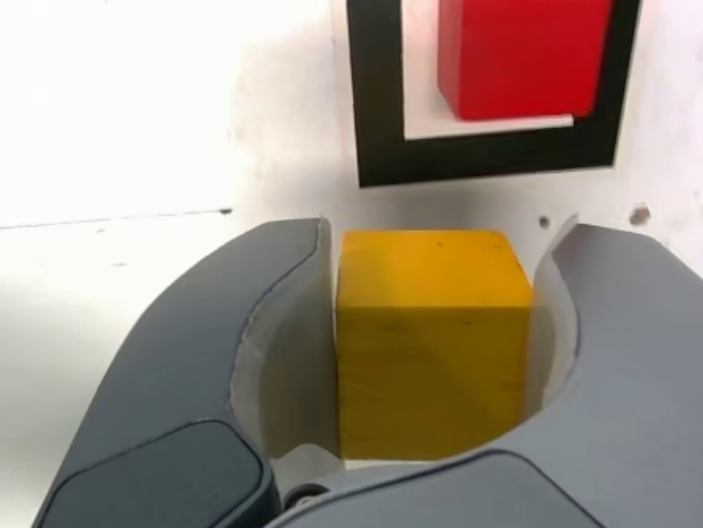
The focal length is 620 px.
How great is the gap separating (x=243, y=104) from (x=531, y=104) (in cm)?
9.8

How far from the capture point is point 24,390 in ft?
0.925

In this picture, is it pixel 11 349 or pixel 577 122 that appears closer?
pixel 577 122

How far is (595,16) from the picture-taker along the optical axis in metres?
0.169

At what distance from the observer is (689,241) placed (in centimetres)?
25.6

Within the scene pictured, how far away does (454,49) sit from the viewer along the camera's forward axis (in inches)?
7.17

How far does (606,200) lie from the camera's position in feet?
0.803

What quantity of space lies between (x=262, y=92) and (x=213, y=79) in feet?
0.057

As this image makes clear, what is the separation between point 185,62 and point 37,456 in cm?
21.9

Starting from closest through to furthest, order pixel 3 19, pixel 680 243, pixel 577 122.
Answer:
pixel 3 19
pixel 577 122
pixel 680 243

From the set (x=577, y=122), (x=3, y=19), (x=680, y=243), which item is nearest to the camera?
(x=3, y=19)

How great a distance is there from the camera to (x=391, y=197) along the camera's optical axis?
0.240 meters

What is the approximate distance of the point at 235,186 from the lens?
23.4 centimetres

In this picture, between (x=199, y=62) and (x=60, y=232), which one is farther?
(x=60, y=232)

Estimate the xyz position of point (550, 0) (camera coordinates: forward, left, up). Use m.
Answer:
(0.167, -0.053, 0.070)

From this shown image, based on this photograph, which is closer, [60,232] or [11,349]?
[60,232]

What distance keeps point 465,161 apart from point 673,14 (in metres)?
0.082

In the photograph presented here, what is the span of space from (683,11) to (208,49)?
0.159m

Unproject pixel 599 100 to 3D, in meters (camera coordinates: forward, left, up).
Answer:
(0.224, -0.089, 0.059)

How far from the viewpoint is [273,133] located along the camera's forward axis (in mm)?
225

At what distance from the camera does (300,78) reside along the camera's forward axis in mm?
215

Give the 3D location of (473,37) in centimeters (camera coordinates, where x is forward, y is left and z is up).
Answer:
(17.1, -3.3, 6.2)

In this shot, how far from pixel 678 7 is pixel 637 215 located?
0.077 m
